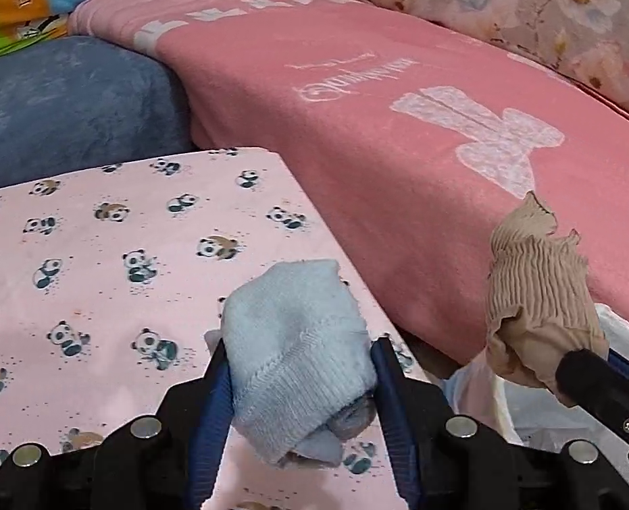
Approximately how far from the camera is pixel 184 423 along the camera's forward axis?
0.079 metres

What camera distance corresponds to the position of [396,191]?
1.517ft

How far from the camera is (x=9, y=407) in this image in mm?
220

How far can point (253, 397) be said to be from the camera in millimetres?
100

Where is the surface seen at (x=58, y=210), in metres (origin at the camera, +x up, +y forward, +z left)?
(0.042, 0.354, 0.253)

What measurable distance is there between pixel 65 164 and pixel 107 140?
8.4cm

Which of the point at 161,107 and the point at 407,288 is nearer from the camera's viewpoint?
the point at 407,288

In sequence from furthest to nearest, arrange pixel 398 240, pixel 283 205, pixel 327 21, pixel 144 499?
pixel 327 21 → pixel 398 240 → pixel 283 205 → pixel 144 499

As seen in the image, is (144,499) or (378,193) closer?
(144,499)

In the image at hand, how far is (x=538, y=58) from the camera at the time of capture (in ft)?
2.710

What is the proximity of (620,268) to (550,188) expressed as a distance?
0.132 metres

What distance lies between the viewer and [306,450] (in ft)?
0.322

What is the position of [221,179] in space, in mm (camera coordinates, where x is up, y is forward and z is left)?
(79, 424, 98)

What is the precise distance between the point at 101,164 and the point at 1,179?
0.622 feet

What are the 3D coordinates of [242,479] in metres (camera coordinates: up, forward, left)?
(-0.138, 0.227, 0.043)

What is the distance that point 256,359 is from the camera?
0.333 ft

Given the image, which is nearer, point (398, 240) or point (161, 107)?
point (398, 240)

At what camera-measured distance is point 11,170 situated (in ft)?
1.558

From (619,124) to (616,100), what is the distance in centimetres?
13.8

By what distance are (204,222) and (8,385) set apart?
0.226 metres

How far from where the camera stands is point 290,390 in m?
0.098

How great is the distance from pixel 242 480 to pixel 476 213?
0.338 m

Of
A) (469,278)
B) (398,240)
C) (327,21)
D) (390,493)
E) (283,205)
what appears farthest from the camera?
(327,21)
